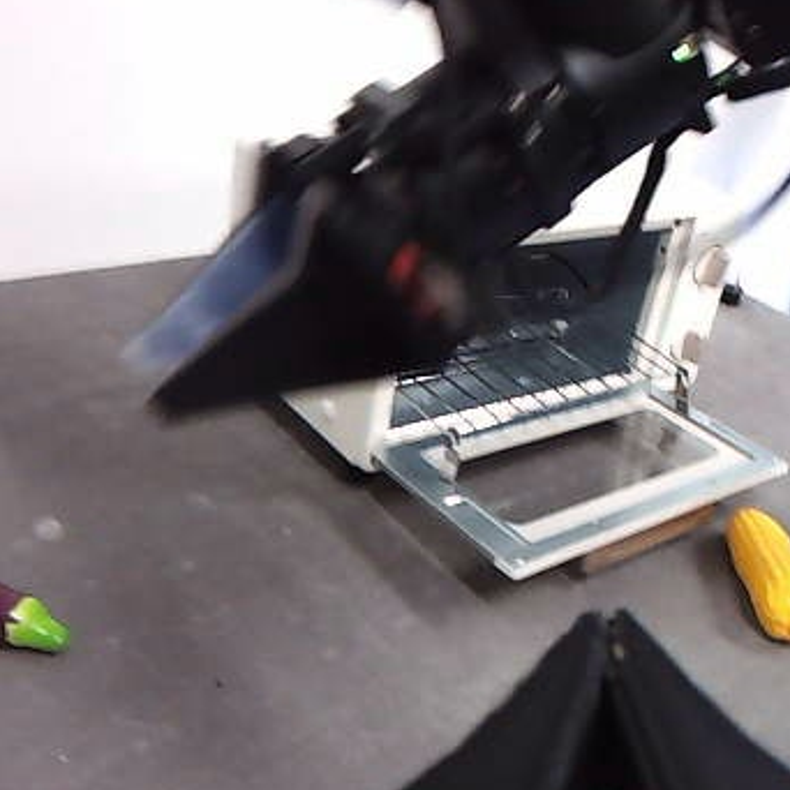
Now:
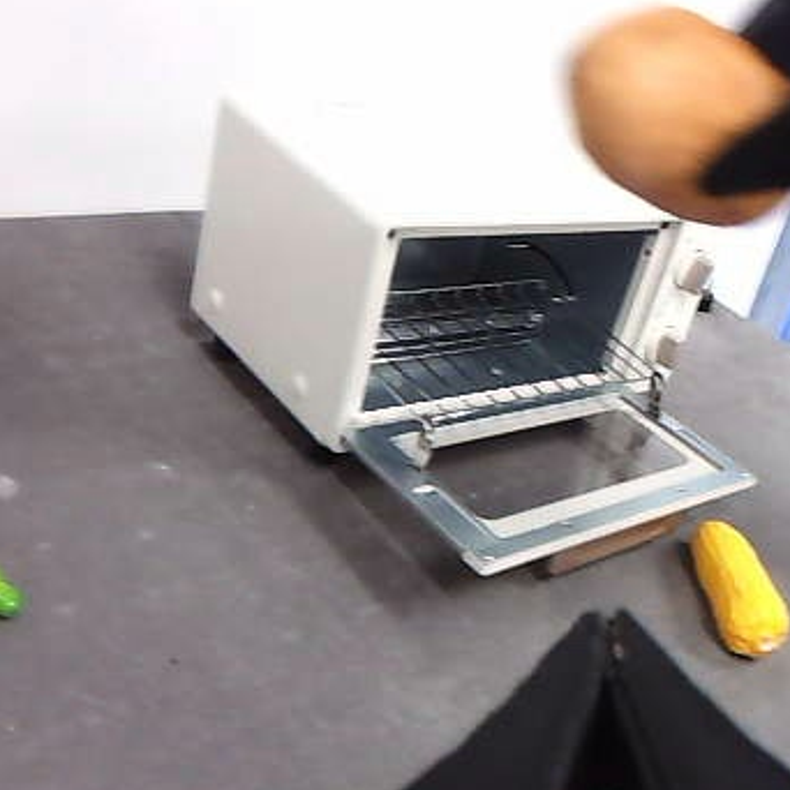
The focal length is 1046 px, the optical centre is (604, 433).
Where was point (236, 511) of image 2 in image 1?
[273, 536]
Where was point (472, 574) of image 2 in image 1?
[505, 579]
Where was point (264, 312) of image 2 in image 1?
hidden
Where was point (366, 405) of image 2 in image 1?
[393, 423]
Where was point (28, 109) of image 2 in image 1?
[55, 168]
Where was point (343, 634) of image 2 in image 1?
[381, 646]
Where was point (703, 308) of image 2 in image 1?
[729, 302]
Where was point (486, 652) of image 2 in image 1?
[523, 655]
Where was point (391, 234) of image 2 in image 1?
hidden
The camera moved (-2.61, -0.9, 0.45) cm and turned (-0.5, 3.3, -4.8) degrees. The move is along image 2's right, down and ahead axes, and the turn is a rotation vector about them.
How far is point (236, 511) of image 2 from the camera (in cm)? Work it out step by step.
In image 1: (273, 536)
Lens distortion: small
Corrected for the turn = (273, 536) rotated by (0.5, -3.3, 4.8) degrees = (198, 498)
Disparity in x = 198 − 236 = -38 px
Pixels from centre = 198 − 604 = -406 px
Depth = (focal length × move right − pixels from centre × move ahead) / disparity = (1046 × (-2.61) − (-406) × 0.45) / (-38) = (-2730.06 − (-182.7)) / (-38) = -2547.36 / (-38) = 67.0 cm
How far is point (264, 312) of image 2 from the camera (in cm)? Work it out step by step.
In image 1: hidden, so can't triangulate
Depth ≈ 73.9 cm
